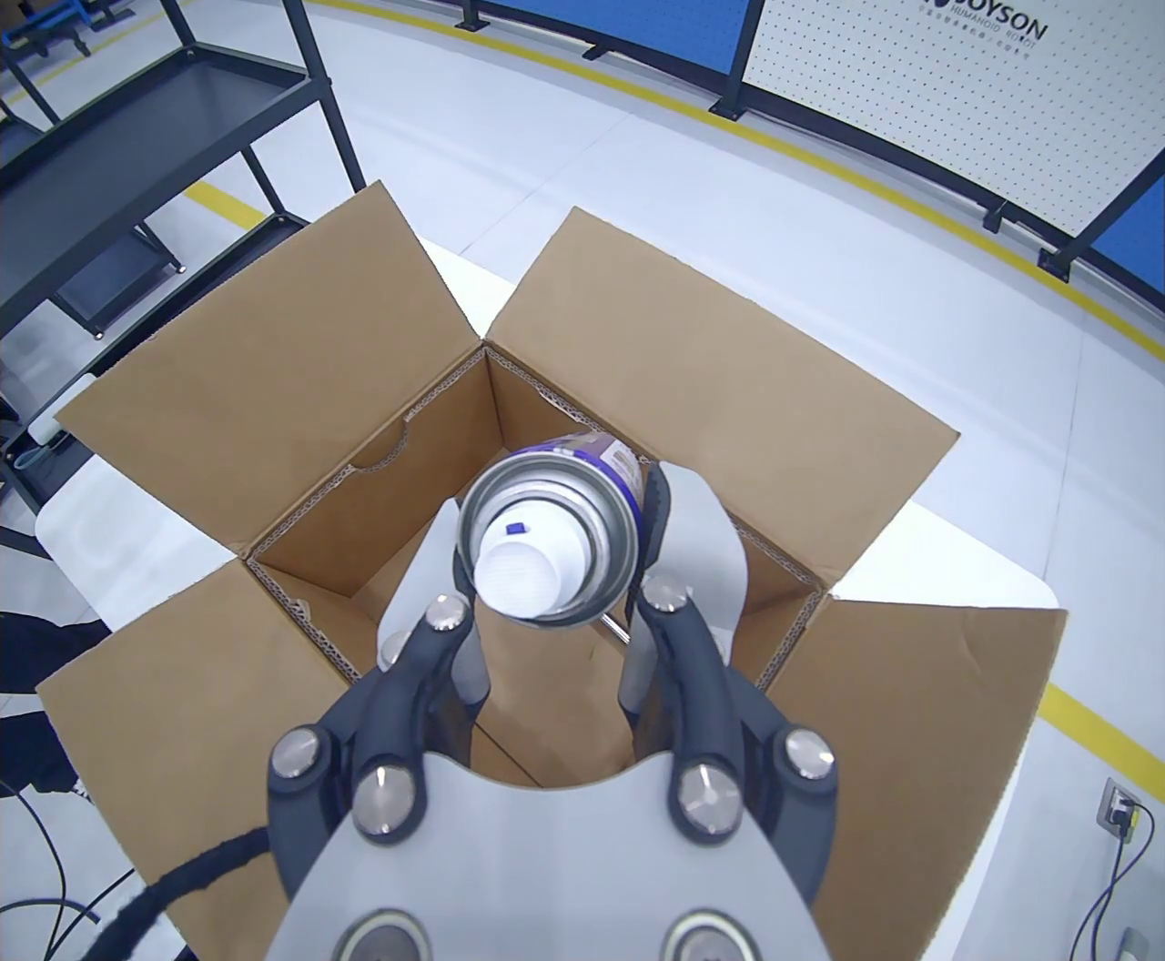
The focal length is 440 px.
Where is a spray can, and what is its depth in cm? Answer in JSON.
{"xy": [547, 510], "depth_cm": 9.3}
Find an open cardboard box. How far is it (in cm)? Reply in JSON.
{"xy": [729, 363], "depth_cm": 29.6}
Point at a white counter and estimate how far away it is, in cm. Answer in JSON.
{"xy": [953, 564], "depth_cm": 44.0}
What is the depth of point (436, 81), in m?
1.831
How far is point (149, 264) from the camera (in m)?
1.138
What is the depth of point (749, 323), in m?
0.294
